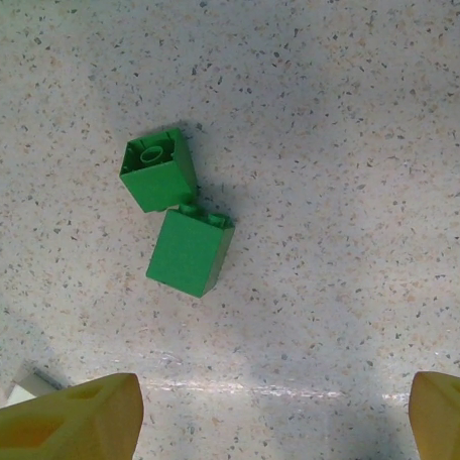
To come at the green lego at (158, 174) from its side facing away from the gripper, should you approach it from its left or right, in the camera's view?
left
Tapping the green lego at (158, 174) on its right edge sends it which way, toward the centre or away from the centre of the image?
away from the centre
